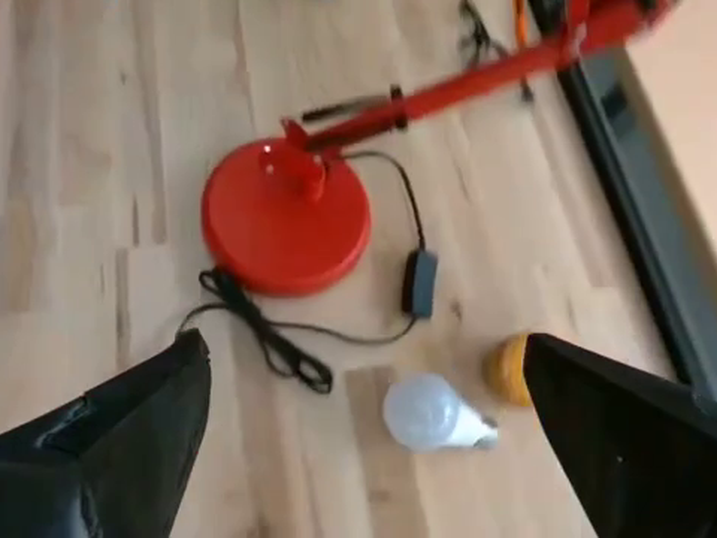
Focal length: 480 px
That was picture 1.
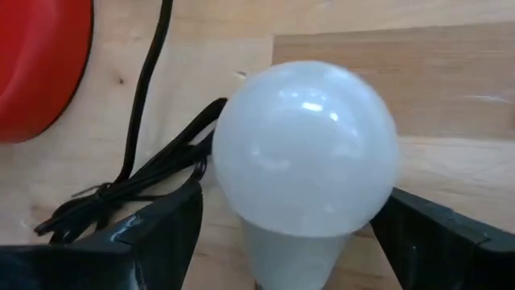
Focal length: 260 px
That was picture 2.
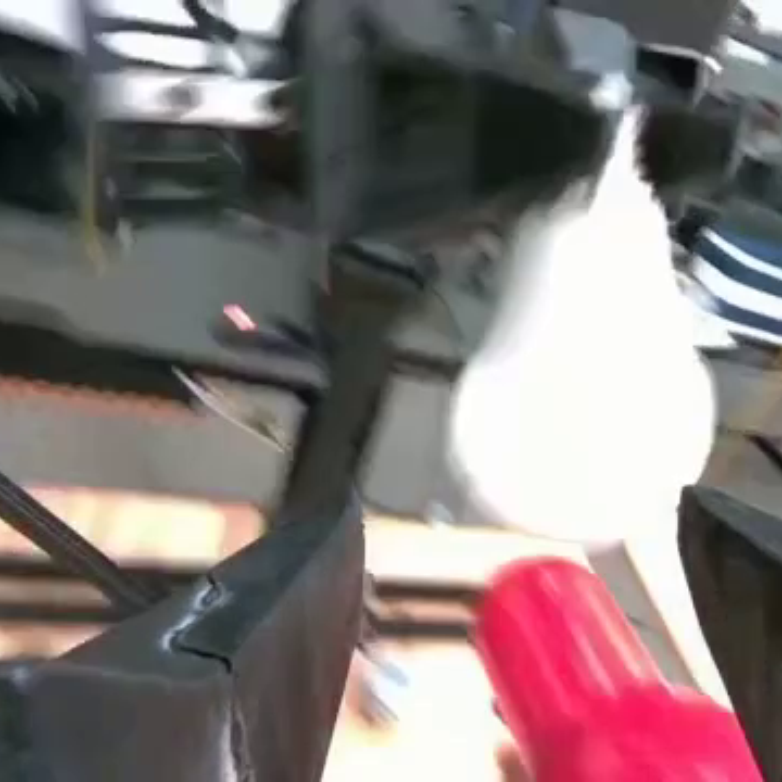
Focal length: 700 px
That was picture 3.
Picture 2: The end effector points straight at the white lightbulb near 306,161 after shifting 0.00 m right and 0.03 m up.
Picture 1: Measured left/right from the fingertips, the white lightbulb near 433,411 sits 0.07 m right.
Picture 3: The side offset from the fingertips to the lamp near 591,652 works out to 0.03 m right.
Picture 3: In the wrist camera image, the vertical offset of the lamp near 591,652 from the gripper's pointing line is 0.11 m down.
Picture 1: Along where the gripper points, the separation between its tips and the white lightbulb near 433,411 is 0.20 m.
